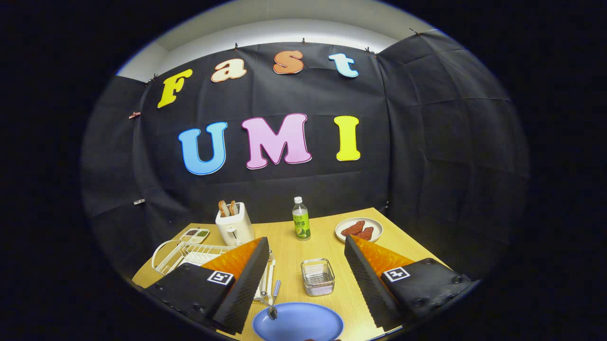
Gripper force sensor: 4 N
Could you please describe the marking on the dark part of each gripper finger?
A black-and-white square tag
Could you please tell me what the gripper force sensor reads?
4 N
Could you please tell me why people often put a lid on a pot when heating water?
A lid keeps the heat in, so the water boils faster.
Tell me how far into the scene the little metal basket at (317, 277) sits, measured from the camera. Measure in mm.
353
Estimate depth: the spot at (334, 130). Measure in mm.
810
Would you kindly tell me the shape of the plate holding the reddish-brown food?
Round
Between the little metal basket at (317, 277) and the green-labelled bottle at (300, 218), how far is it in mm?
247
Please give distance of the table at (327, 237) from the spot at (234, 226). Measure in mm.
359
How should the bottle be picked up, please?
Gently, around its middle, keeping it upright
